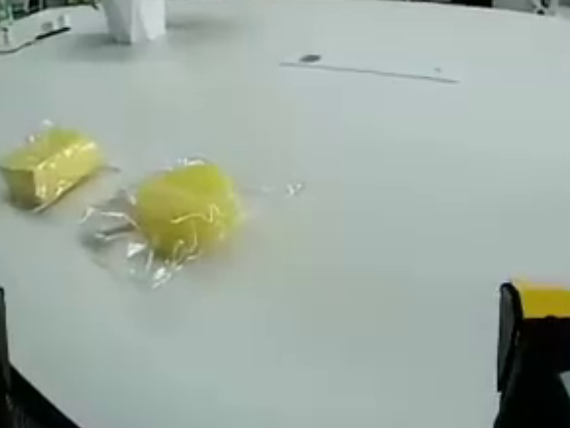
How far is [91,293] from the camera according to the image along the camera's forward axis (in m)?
0.270

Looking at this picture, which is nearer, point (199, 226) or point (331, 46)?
point (199, 226)

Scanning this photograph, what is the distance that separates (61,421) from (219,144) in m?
0.328

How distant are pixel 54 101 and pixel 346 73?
480mm

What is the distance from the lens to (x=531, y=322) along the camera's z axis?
8.4 centimetres

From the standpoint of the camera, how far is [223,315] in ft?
0.848

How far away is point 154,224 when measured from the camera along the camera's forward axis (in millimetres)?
285

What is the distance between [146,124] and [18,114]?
0.258 m

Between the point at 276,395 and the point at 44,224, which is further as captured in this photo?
the point at 44,224

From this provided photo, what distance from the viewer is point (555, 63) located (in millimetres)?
611

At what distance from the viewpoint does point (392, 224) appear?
32.1cm

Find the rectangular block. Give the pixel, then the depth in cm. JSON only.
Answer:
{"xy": [50, 167], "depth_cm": 35.0}

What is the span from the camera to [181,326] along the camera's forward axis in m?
0.251

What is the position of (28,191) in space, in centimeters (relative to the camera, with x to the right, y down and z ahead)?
(-24.9, -1.0, 35.2)

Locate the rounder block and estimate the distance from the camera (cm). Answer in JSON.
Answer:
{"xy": [185, 207], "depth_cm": 29.2}

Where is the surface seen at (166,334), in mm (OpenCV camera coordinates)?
(-71, 78, 245)

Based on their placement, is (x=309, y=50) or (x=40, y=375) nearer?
(x=40, y=375)

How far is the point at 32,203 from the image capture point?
0.356m

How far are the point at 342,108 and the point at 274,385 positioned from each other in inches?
14.60
